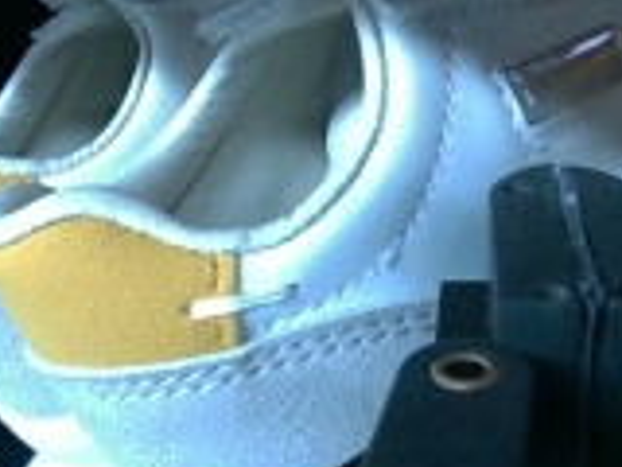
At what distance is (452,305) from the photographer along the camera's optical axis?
0.281 ft

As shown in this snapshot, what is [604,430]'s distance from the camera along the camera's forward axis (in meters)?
0.075

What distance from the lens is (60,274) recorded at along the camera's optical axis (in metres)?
0.139

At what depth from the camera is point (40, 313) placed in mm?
143

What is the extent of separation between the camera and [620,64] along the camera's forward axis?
11.6 centimetres

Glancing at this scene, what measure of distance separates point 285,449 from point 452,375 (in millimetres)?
55

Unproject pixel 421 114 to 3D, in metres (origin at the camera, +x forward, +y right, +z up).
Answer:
(0.107, 0.014, 0.015)

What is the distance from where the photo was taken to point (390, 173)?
0.109m

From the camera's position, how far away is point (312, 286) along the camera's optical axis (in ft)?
0.375

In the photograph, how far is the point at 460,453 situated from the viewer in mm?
61

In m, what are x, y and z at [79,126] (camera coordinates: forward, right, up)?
(0.182, -0.045, 0.022)

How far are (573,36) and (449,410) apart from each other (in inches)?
2.70

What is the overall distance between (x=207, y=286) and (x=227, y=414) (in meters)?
0.021

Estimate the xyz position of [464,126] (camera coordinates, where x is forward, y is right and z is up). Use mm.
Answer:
(108, 20, 14)

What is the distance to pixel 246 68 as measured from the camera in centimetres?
14.2
